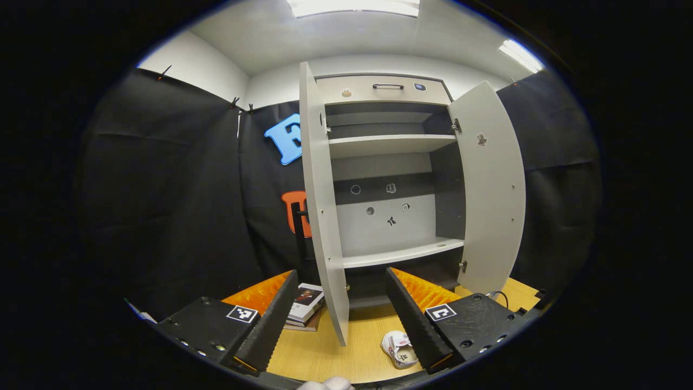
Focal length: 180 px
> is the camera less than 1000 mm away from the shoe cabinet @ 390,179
Yes
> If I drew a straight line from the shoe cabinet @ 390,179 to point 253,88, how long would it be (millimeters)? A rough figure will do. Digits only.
1560
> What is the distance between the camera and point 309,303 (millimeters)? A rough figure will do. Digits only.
556
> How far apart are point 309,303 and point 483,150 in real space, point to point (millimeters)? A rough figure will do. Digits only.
880
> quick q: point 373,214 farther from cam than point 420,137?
Yes
